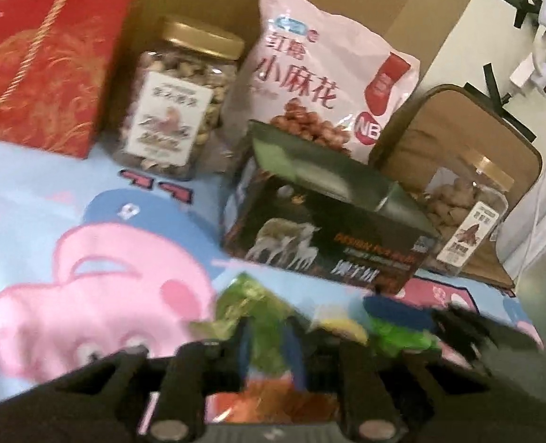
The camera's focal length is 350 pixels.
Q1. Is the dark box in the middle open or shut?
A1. Open at the top

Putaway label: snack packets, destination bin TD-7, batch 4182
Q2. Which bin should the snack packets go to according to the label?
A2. The label says they should go to bin TD-7.

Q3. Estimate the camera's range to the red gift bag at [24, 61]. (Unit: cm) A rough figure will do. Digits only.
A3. 23

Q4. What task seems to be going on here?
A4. The gripper seems to be about to pick up small snack packets, perhaps to put them in the dark box.

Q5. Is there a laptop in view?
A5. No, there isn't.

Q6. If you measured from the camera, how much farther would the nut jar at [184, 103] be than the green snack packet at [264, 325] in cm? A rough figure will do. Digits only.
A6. 6

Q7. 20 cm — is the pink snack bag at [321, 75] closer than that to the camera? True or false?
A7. false

